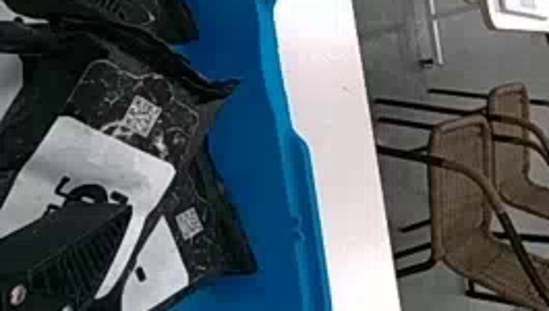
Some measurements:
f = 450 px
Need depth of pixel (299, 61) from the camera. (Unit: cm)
36.9 centimeters
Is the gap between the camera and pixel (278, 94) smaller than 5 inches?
no
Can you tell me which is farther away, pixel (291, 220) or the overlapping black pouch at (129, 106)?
pixel (291, 220)
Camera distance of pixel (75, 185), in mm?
188 millimeters
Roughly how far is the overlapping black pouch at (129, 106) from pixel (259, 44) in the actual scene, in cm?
8.6 centimeters
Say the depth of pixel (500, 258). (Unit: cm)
135.5 centimeters
